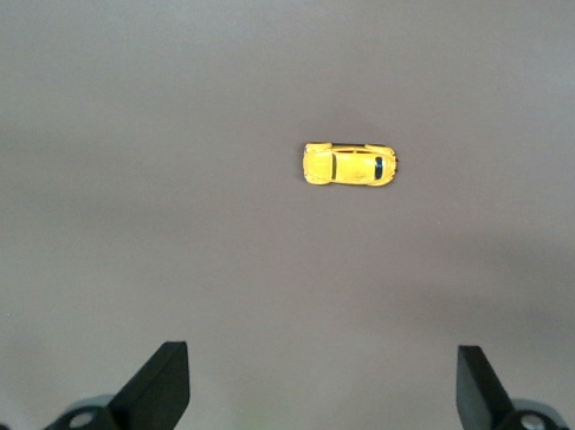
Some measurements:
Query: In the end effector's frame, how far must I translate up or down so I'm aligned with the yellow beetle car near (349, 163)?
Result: Shift 4.7cm up.
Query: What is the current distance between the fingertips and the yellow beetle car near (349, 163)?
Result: Estimated at 35.4cm.
